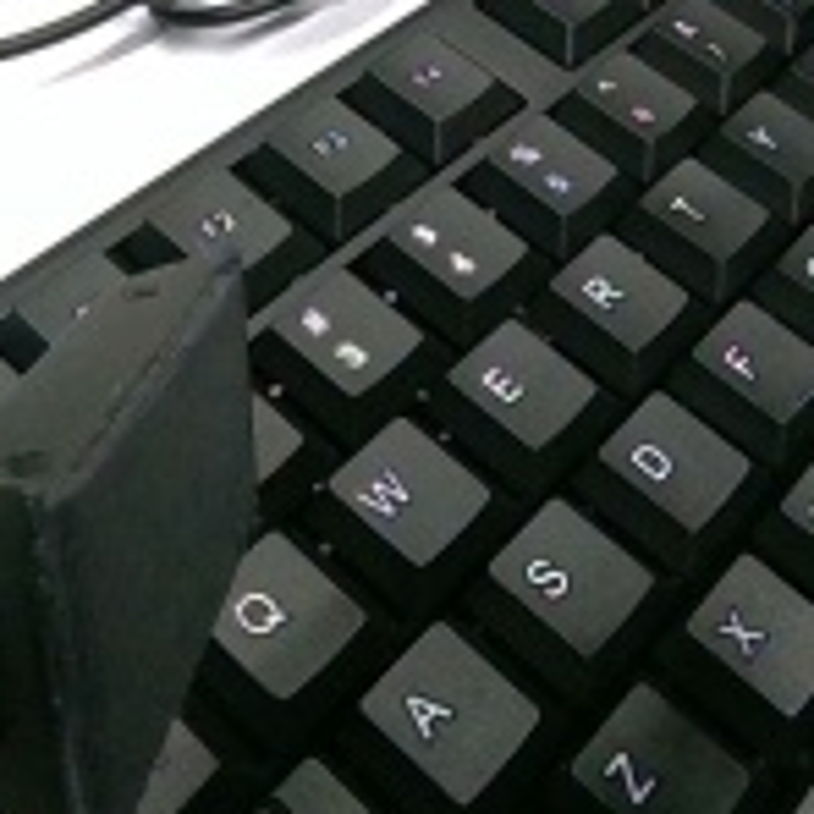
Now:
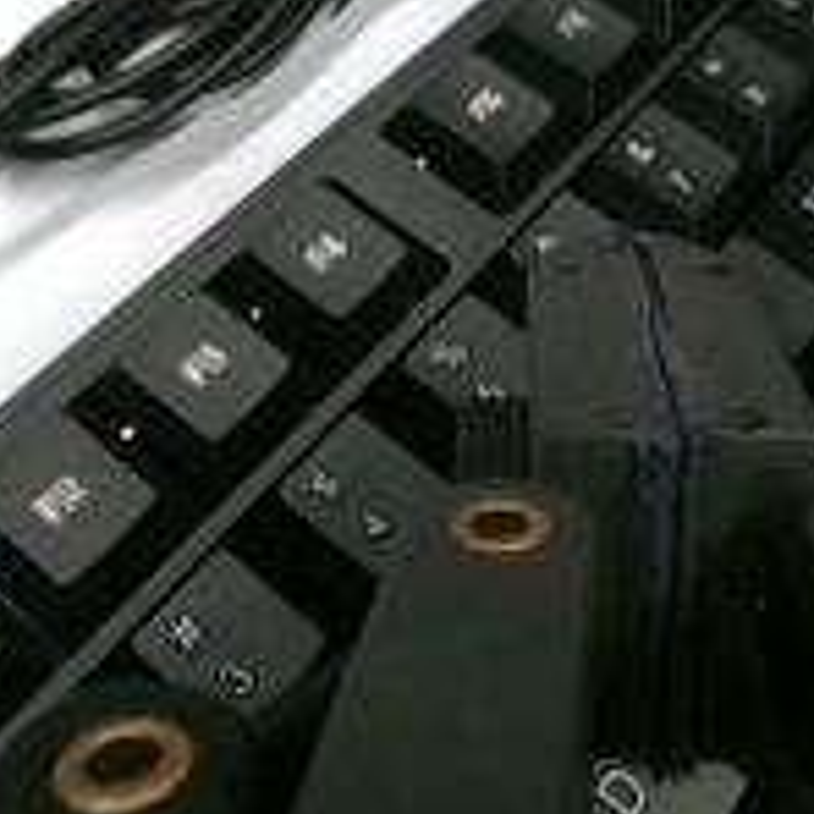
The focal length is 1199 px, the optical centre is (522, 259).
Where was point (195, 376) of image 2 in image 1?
[325, 152]
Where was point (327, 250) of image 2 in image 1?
[431, 76]
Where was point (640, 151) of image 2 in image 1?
[685, 28]
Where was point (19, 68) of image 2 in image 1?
out of view
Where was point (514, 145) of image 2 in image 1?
[582, 15]
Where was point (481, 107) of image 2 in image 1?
out of view
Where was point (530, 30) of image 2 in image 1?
out of view
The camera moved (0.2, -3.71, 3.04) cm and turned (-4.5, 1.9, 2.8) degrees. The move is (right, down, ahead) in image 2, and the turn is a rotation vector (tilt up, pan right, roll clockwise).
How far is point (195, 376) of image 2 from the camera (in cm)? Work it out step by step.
In image 1: (325, 152)
Lens distortion: small
With the camera's turn undone = (325, 152) rotated by (4.5, -1.9, -2.8) degrees = (274, 66)
Parallax in y = 66 - 376 = -310 px
Pixels from centre = 66 - 259 = -193 px
Depth = (focal length × move down - pixels from centre × move ahead) / parallax = (1199 × (-3.71) - (-193) × 3.04) / (-310) = (-4448.29 - (-586.72)) / (-310) = -3861.57 / (-310) = 12.5 cm
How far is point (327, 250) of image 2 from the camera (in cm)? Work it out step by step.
In image 1: (431, 76)
Lens distortion: small
With the camera's turn undone = (431, 76) rotated by (4.5, -1.9, -2.8) degrees = (378, -17)
Parallax in y = -17 - 250 = -267 px
Pixels from centre = -17 - 259 = -276 px
Depth = (focal length × move down - pixels from centre × move ahead) / parallax = (1199 × (-3.71) - (-276) × 3.04) / (-267) = (-4448.29 - (-839.04)) / (-267) = -3609.25 / (-267) = 13.5 cm
